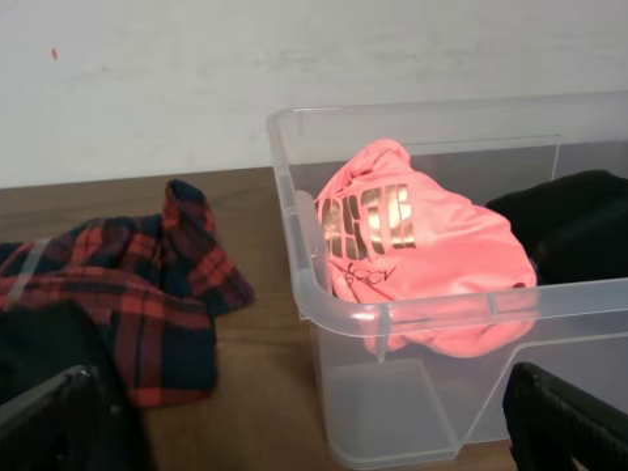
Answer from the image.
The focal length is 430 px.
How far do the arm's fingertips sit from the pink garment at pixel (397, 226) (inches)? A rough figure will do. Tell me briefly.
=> 11 in in a straight line.
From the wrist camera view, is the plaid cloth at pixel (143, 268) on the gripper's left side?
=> yes
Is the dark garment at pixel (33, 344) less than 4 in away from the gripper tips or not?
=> no
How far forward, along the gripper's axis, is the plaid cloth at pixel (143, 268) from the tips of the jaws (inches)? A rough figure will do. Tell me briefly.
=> Roughly 9 in ahead of the tips.
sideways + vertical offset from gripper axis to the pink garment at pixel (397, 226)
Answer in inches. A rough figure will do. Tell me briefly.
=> You'd move 3 in to the right and 3 in down.
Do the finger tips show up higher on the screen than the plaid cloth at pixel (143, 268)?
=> No.
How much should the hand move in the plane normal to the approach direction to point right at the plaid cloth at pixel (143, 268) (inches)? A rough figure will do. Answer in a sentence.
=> The gripper should go 5 in to the left and 4 in down.
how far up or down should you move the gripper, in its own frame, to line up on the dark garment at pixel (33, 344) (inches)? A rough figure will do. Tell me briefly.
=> It's 4 in down in the gripper's frame.
